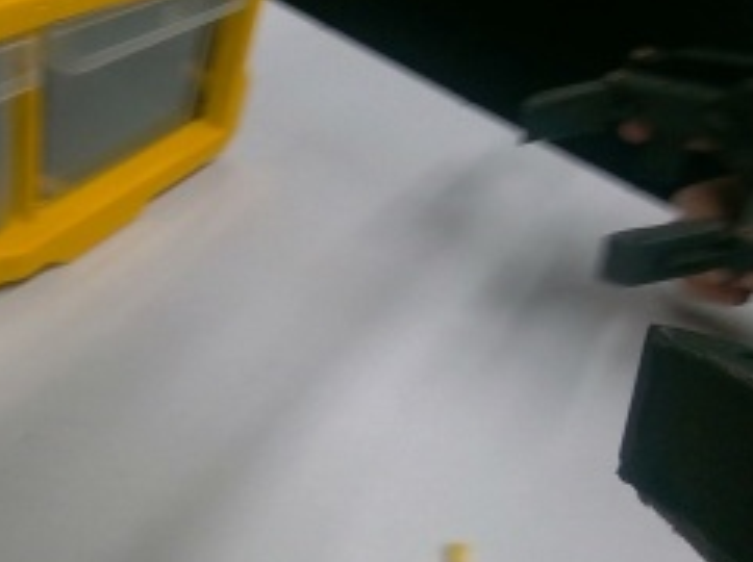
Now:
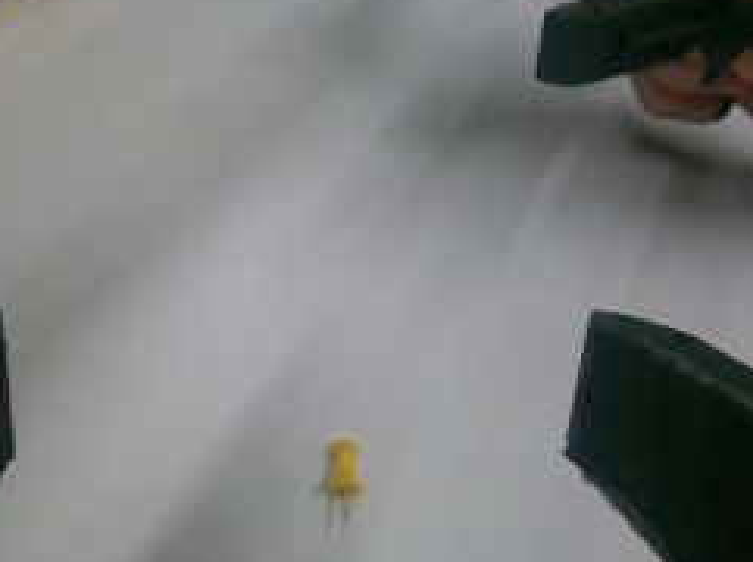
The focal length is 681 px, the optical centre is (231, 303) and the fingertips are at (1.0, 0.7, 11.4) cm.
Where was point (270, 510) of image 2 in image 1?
out of view
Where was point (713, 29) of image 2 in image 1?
[729, 256]
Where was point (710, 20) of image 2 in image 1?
[725, 250]
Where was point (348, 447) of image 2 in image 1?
[461, 547]
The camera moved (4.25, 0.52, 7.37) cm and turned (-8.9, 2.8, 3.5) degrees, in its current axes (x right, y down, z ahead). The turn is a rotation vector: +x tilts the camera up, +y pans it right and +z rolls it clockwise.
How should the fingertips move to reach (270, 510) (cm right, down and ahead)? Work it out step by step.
In image 1: out of view, so can't triangulate
Estimated depth ≈ 17.0 cm
Right of the camera = (x − centre x) × depth / focal length = (270 − 231) × 17.0 / 681 = 1.0 cm
Down from the camera = (y − centre y) × depth / focal length = (510 − 303) × 17.0 / 681 = 5.2 cm
From the fingertips = (right, down, depth) − fingertips = (1.0, 5.2, 17.0) − (1.0, 0.7, 11.4) = (0.0, 4.5, 5.6) cm
Between the fingers? no
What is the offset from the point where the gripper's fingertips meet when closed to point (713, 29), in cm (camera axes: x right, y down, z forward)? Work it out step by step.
In image 1: (729, 256)
Lens distortion: small
Without the rotation = (729, 256) rotated by (8.9, -2.8, -3.5) degrees = (685, 122)
Shift in y = 122 − 29 = 93 px
Pixels from centre = 122 − 303 = -181 px
Depth = (focal length × move down − pixels from centre × move ahead) / shift = (681 × 0.52 − (-181) × 7.37) / 93 = (354.12 − (-1333.97)) / 93 = 1688.09 / 93 = 18.2 cm
Right of the camera ≈ 13.1 cm
Down from the camera ≈ -7.4 cm
From the fingertips = (right, down, depth) − fingertips = (13.1, -7.4, 18.2) − (1.0, 0.7, 11.4) = (12.1, -8.1, 6.8) cm
Between the fingers? no
